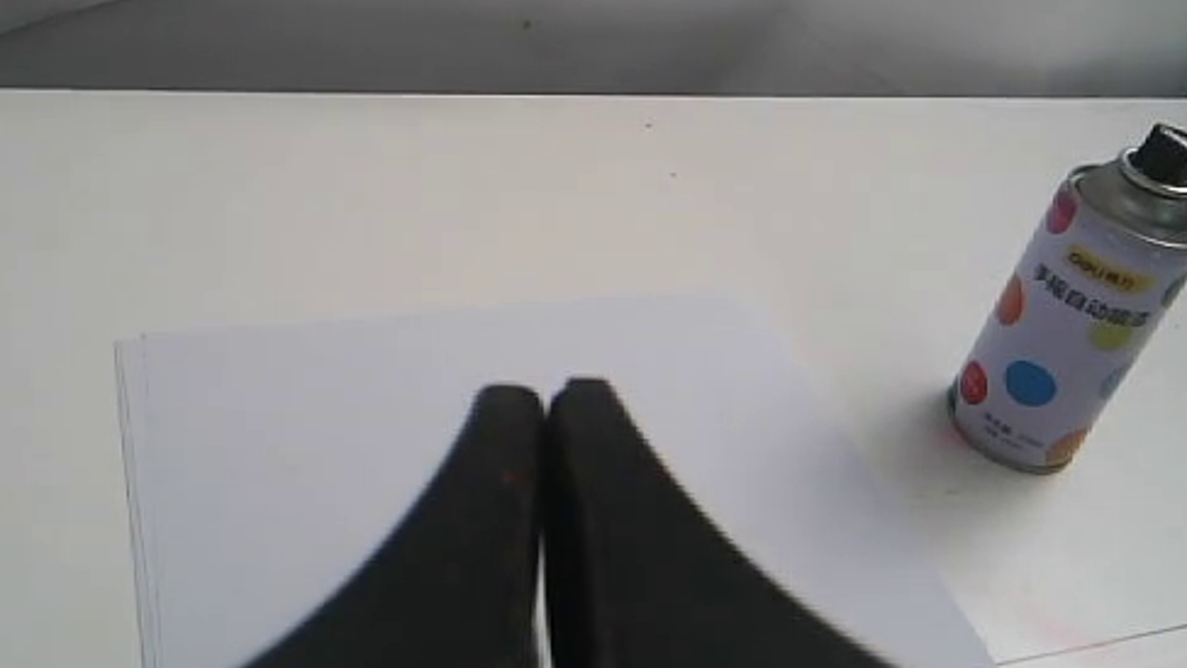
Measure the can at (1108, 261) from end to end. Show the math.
Actual span ≈ 16.6 cm
Edges: (999, 462), (1181, 130)
Apparent span = sqrt((1181 - 999)^2 + (462 - 130)^2) = 379 px
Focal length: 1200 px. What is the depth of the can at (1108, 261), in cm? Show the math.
Distance from the camera = focal length * actual span / apparent span = 1200 * 16.6 / 379 = 52.6 cm
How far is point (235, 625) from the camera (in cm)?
40.8
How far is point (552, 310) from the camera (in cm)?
57.0
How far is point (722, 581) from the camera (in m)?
0.080
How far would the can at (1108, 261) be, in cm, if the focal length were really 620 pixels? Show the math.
Distance from the camera = focal length * actual span / apparent span = 620 * 16.6 / 379 = 27.2 cm
